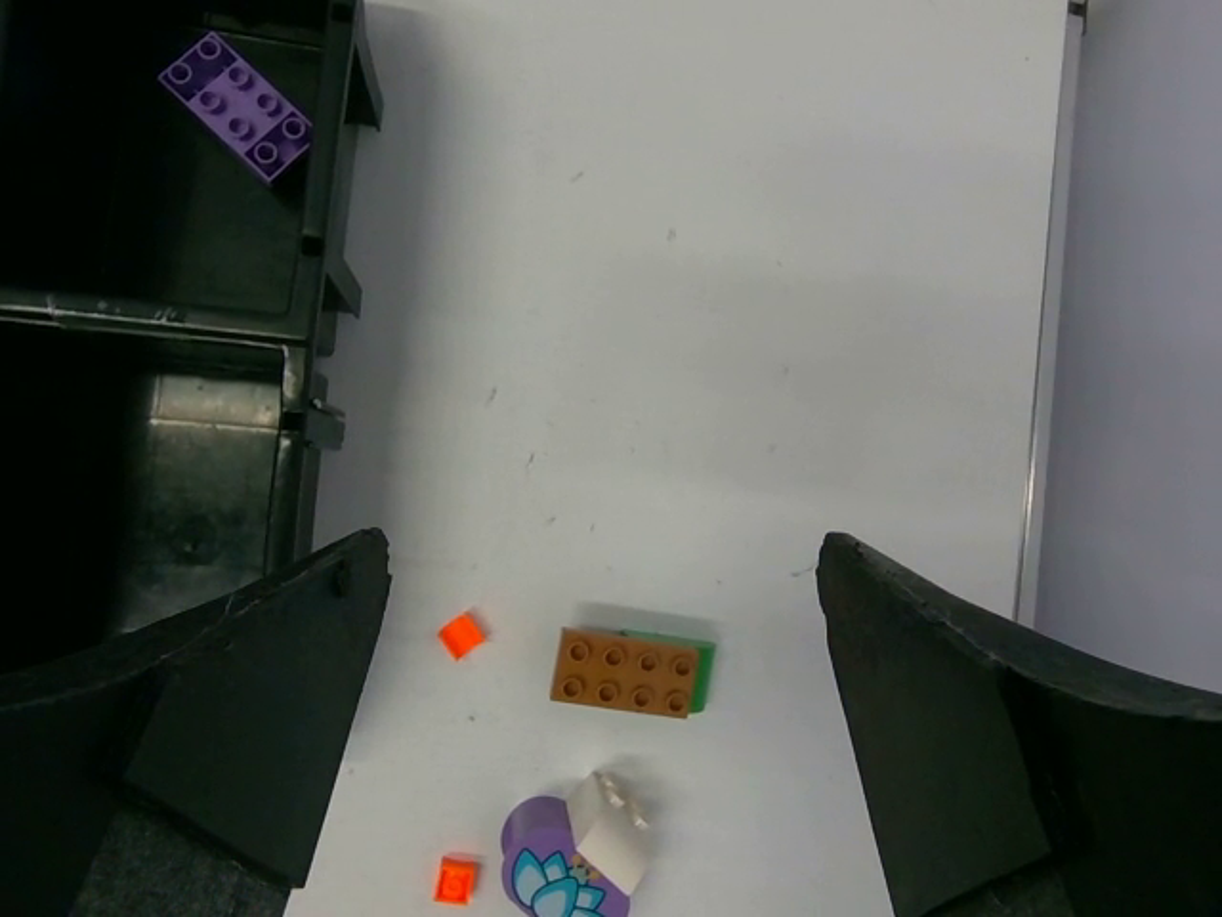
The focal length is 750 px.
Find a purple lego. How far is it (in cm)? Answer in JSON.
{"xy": [226, 94], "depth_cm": 31.8}
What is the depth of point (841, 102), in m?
0.395
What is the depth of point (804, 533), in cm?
38.4
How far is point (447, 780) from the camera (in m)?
0.348
